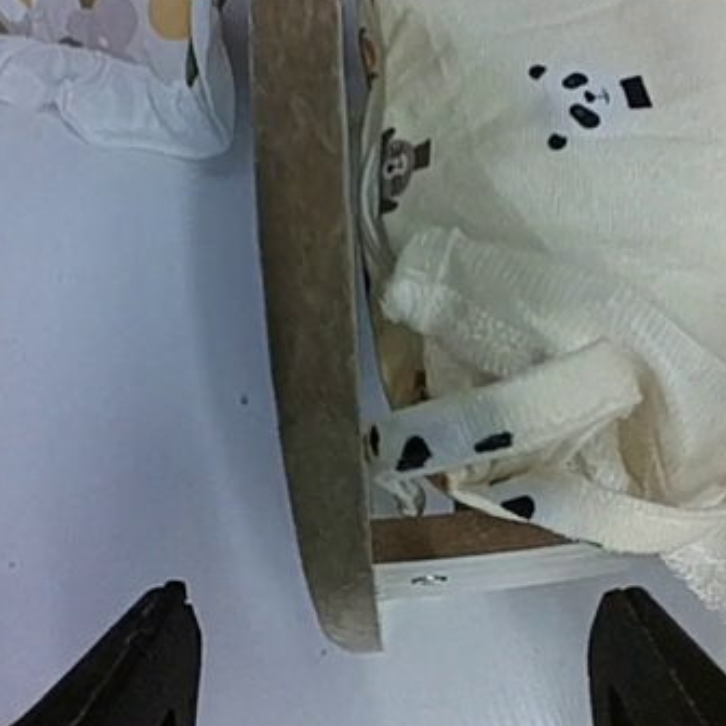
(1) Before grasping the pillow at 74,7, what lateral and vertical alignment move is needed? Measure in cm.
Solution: left by 19.8 centimetres and up by 5.2 centimetres
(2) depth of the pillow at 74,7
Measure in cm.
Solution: 39.7 centimetres
